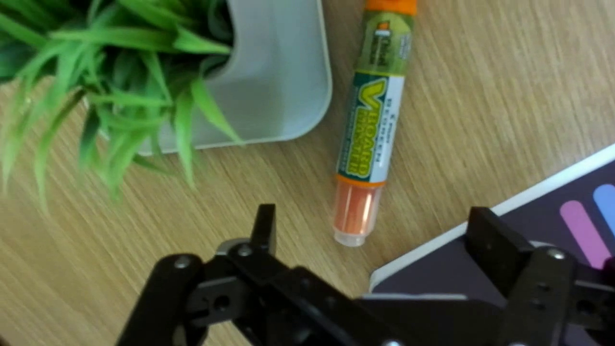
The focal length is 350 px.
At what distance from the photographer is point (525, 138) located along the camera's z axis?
0.147 metres

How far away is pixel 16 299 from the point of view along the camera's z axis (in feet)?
0.719

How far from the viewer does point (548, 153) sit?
147 millimetres

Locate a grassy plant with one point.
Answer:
(134, 91)

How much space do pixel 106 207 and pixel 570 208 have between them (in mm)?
217

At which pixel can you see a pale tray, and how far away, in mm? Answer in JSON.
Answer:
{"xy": [288, 105], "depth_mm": 153}

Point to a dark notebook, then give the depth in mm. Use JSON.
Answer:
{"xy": [433, 269], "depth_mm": 161}

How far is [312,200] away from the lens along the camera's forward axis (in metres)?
0.168

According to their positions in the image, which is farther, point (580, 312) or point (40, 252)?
point (40, 252)

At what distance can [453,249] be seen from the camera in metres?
0.157

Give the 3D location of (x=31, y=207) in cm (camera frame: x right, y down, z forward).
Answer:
(-15.1, 1.8, 19.4)

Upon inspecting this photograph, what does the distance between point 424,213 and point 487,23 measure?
82 millimetres

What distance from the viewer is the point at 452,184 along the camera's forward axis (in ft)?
0.515

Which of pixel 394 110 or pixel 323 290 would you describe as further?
pixel 394 110

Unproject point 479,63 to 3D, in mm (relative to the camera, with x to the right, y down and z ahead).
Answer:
(68, -44, 140)

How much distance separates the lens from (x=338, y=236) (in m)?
0.155

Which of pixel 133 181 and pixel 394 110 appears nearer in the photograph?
pixel 394 110

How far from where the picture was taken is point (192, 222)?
0.182 metres

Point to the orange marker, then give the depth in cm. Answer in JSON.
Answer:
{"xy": [367, 127], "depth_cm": 13.3}

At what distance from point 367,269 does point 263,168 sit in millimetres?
72
